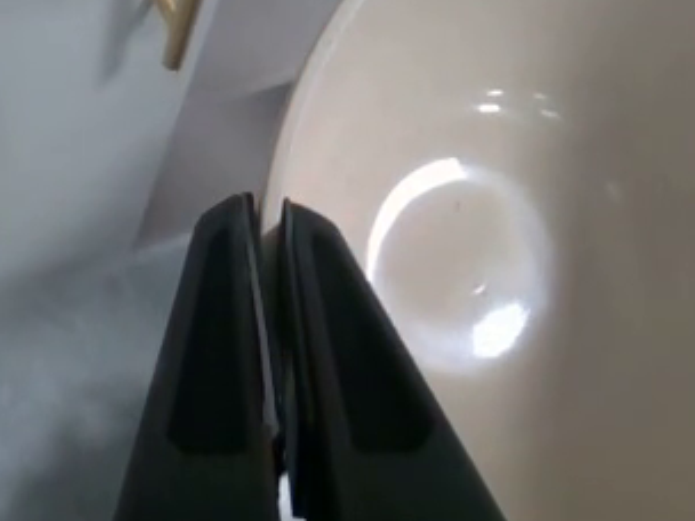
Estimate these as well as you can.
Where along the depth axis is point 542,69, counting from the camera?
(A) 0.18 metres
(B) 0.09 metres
A

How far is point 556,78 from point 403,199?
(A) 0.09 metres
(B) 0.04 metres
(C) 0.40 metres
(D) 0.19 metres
B

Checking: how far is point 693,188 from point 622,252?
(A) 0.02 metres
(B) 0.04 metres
A

